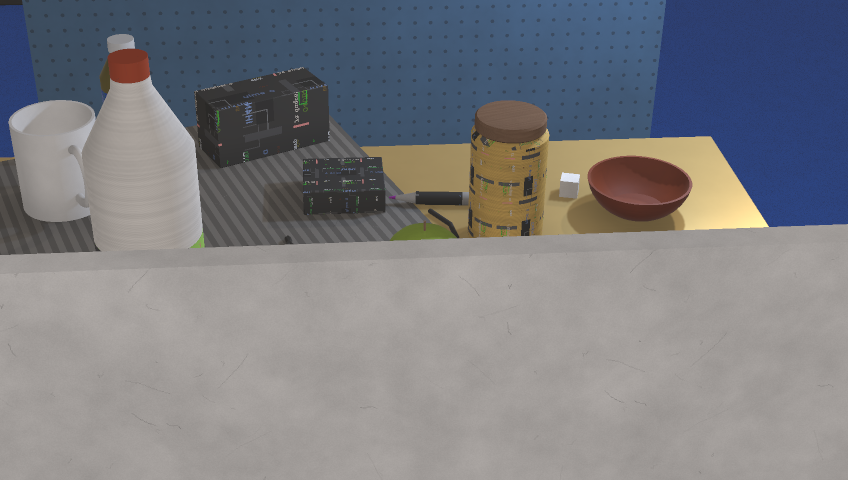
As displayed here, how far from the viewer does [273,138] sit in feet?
4.83

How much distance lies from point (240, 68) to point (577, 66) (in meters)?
0.48

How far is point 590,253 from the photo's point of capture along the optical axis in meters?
0.71

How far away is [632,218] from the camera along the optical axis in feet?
4.39

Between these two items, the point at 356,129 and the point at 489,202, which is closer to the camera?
the point at 489,202

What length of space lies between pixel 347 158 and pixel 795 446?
2.387ft

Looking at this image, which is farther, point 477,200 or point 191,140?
point 477,200

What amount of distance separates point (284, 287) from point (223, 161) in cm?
76.6

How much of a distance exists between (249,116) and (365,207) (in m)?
0.19

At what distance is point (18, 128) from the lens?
1343 mm

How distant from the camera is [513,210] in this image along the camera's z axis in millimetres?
1265

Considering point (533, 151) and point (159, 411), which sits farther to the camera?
point (533, 151)

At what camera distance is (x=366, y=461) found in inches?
30.72

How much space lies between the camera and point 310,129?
149.3 centimetres

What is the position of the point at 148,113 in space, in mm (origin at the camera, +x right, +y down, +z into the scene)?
(-210, -97, 950)

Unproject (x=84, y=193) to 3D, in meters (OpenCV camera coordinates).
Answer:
(-0.365, -0.050, 1.340)

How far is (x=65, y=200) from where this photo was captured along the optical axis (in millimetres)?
1331
